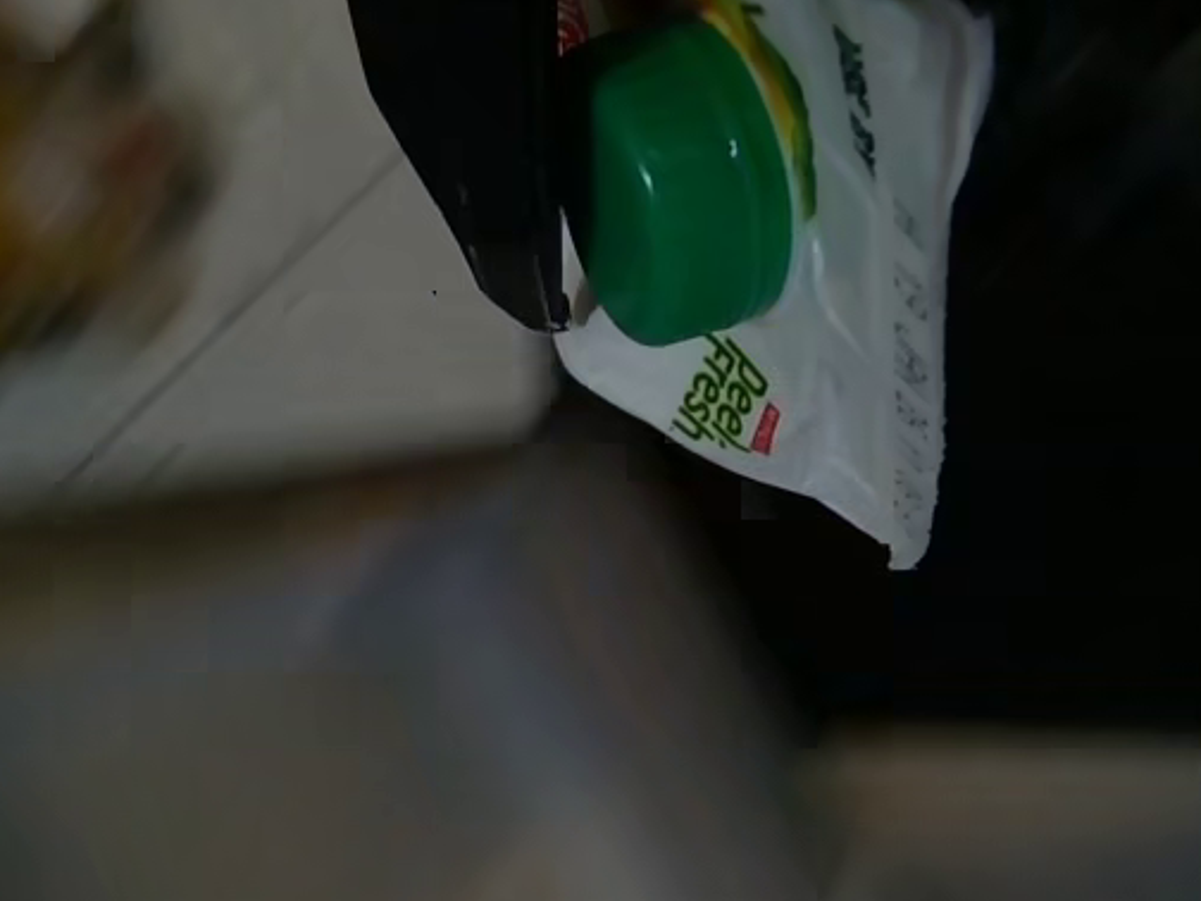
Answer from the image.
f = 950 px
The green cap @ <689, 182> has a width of 1.8 cm.
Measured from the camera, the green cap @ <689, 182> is 7.0 cm away.
